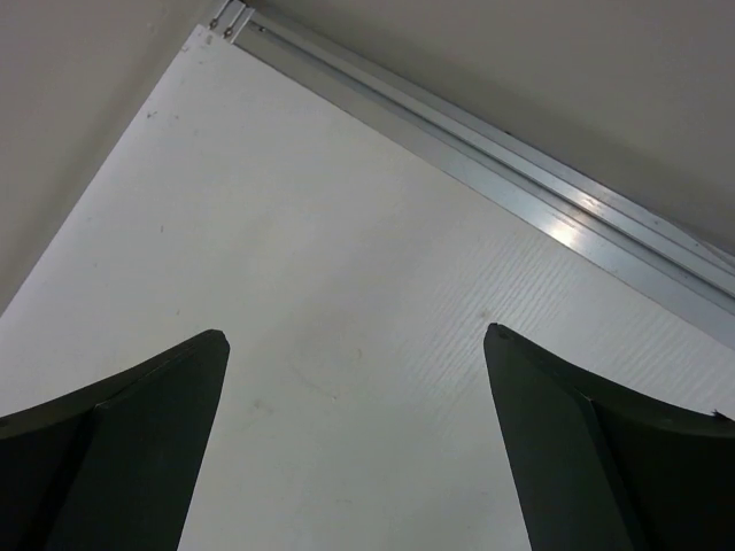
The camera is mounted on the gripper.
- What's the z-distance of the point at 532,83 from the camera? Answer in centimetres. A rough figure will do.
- I'd say 27 cm.
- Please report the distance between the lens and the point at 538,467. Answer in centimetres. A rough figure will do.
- The camera is 10 cm from the point at 538,467.
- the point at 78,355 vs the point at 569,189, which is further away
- The point at 78,355 is further away.
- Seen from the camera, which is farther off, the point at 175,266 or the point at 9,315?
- That would be the point at 9,315.
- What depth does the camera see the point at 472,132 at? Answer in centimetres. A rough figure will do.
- Around 34 cm.
